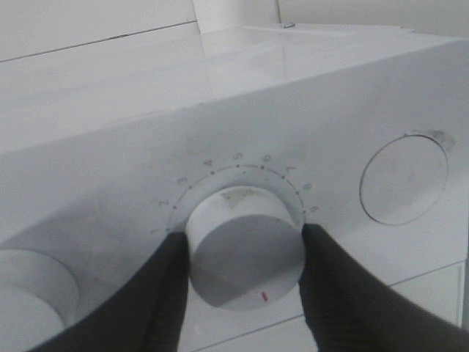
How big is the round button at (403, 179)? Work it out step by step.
True size: about 3.5 cm
Opposite edges: (366, 213), (440, 146)
Size in pixels = sqrt((440 - 366)^2 + (213 - 146)^2) = 100 px
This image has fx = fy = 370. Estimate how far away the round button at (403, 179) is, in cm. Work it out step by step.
Depth = focal length * true size / size in pixels = 370 * 3.5 / 100 = 12.9 cm
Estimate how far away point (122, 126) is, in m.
0.106
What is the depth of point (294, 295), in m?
0.141
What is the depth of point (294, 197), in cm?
12.5
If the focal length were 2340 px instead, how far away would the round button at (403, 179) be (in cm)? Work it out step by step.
Depth = focal length * true size / size in pixels = 2340 * 3.5 / 100 = 81.9 cm
